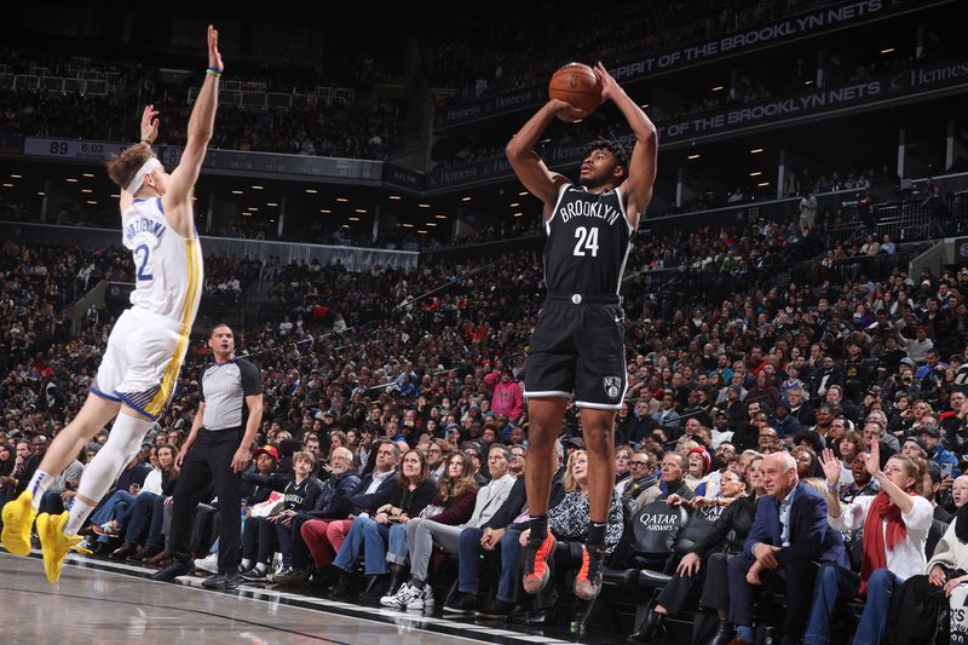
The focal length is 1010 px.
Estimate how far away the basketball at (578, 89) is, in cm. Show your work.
Opposite edges: (552, 75), (602, 100)
True size ≈ 27.2 cm
Size in the image = √((602 − 552)² + (100 − 75)²) = 56 px
Distance = focal length × true size / size in the image = 1010 × 27.2 / 56 = 490.6 cm
